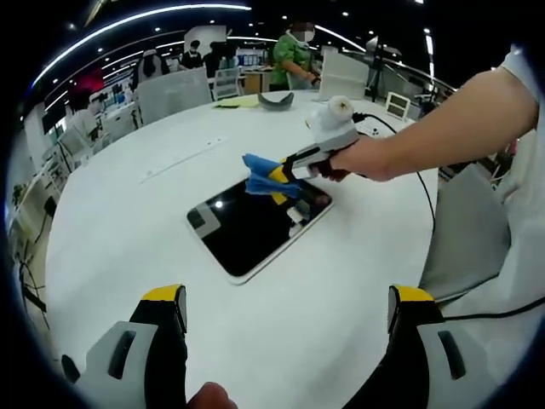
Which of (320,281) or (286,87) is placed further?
(286,87)

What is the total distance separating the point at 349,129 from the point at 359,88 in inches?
56.76

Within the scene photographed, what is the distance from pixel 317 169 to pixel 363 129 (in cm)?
56.4

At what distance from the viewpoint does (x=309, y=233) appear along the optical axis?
0.288 metres

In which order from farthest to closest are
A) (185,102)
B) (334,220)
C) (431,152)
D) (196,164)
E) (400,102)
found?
(400,102) → (185,102) → (196,164) → (334,220) → (431,152)

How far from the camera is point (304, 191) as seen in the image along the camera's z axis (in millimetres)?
350

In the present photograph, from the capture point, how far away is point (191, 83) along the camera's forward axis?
2.605 ft

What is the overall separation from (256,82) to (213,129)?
409.8cm

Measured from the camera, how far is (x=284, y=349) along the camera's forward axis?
166 mm

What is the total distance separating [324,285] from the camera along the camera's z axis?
22.8cm

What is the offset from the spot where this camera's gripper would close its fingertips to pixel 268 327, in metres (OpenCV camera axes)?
(-0.014, 0.093, 0.060)

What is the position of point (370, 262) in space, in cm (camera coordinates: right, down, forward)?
(14.0, 8.5, 25.4)

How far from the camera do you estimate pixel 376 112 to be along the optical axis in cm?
103.5

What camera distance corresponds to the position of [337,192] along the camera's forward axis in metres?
0.364

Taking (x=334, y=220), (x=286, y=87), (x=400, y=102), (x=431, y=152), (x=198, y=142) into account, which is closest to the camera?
(x=431, y=152)

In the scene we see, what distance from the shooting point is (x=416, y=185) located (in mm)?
422

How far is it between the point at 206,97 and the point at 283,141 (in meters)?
0.788

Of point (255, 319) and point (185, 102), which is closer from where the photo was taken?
point (255, 319)

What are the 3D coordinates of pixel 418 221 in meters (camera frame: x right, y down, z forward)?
(0.304, 0.029, 0.321)

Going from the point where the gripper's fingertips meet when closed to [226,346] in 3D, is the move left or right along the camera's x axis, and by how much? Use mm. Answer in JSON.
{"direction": "left", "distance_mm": 65}

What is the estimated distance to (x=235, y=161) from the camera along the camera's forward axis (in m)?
0.422

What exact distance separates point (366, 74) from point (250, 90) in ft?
11.451

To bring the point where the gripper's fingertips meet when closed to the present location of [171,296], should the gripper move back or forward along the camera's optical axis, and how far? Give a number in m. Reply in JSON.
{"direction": "back", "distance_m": 0.043}

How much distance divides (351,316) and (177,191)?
390mm

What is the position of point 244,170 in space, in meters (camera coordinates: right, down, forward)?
(-0.086, -0.086, 0.398)

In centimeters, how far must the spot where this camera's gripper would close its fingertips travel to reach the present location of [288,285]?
11.5

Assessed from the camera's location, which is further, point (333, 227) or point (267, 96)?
point (267, 96)
